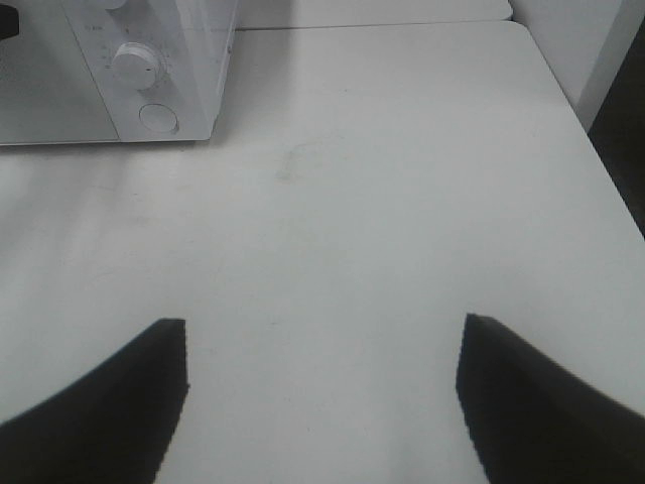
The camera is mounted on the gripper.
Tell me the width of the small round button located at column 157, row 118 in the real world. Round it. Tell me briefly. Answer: Best guess: 3 centimetres.
